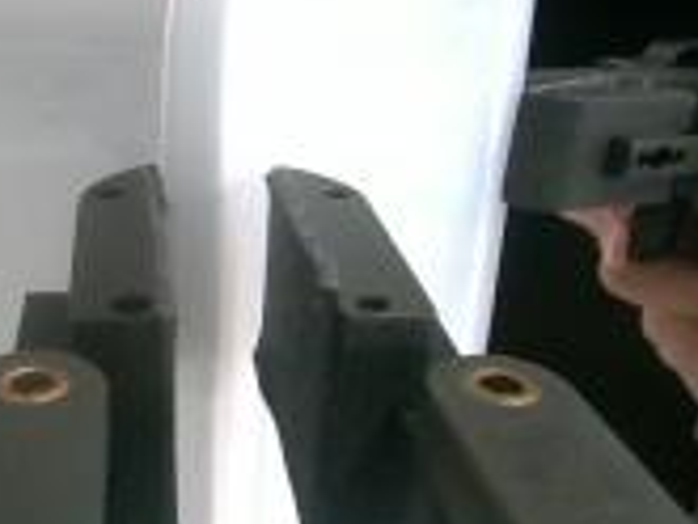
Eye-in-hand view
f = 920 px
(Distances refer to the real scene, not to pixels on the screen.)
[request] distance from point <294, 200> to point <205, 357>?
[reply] approximately 3.2 centimetres
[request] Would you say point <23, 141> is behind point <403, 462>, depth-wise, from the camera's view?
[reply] yes
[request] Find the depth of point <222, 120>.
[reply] approximately 11.6 centimetres
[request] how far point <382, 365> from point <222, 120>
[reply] approximately 4.8 centimetres
